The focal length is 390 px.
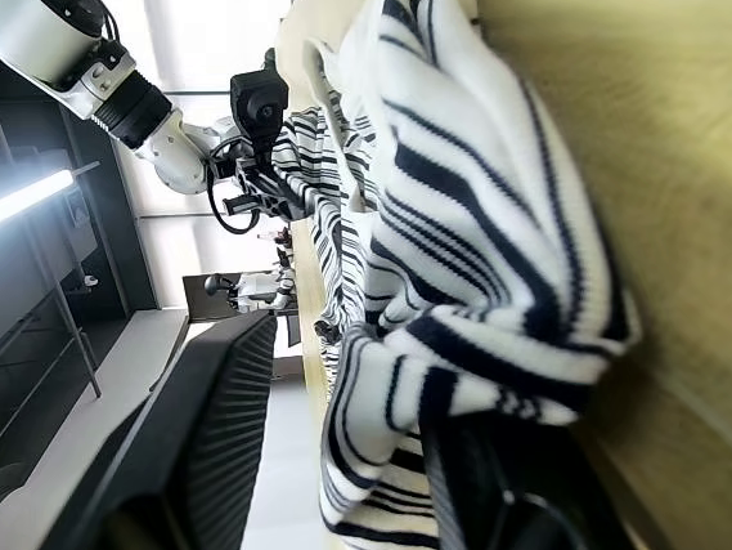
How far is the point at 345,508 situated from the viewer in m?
0.084

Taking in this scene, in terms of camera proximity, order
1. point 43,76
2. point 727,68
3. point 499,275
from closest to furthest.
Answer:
point 727,68
point 499,275
point 43,76

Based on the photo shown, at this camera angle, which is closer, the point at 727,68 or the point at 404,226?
the point at 727,68

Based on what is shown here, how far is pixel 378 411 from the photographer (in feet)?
0.217

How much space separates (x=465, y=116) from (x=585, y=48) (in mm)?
20

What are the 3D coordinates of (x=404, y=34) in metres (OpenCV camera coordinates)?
(0.007, -0.047, 0.080)

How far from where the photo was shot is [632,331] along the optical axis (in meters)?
0.055

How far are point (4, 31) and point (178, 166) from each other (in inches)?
6.27

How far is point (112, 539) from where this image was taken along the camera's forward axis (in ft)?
0.160

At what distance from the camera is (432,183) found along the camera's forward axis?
0.074 metres

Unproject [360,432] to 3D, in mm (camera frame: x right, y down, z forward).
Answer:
(-1, 29, 69)

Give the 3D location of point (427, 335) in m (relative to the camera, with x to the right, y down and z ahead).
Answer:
(0.010, 0.010, 0.065)

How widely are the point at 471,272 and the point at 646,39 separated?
0.129ft

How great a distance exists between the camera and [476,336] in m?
0.062

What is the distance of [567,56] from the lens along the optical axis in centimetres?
6.8

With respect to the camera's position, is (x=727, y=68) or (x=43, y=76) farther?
(x=43, y=76)

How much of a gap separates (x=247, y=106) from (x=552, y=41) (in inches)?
12.02

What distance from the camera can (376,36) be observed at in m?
0.085

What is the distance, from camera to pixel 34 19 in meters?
0.296

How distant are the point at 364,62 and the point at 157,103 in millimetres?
342

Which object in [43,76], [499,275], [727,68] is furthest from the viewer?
[43,76]
